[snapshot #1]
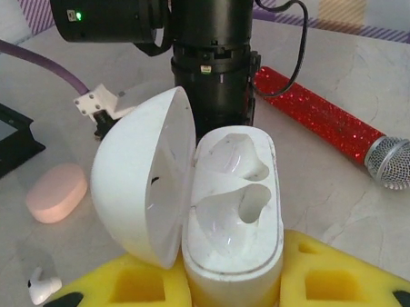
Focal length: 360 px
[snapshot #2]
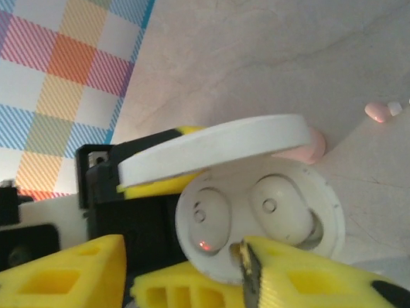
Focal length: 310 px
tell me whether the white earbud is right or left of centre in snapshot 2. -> right
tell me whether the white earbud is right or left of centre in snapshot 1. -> left
